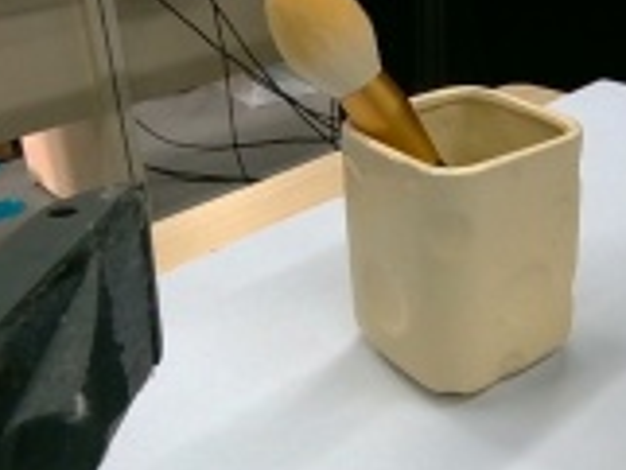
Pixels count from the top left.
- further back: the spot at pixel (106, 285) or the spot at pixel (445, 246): The spot at pixel (445, 246)
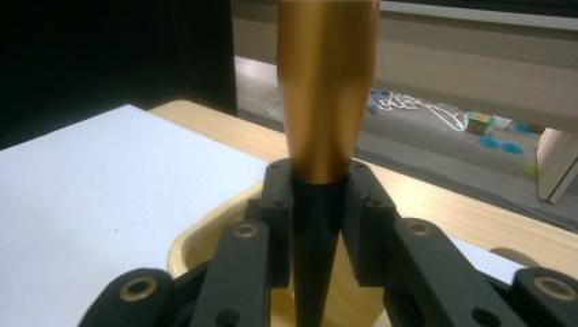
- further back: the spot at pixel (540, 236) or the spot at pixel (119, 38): The spot at pixel (119, 38)
